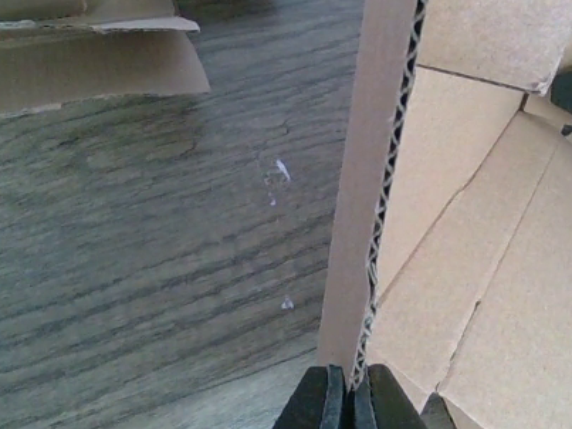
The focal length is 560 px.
Is it the case that the surface at 318,378 is closer to the camera than the surface at 30,335? Return a boolean.

True

Could you work out the distance between the surface at 3,306 and the surface at 398,316? Answer in a sentence.

That's roughly 5.9 inches.

Estimate the distance from the camera to the surface at 3,306. Tell me briefly.

8.8 inches, roughly.

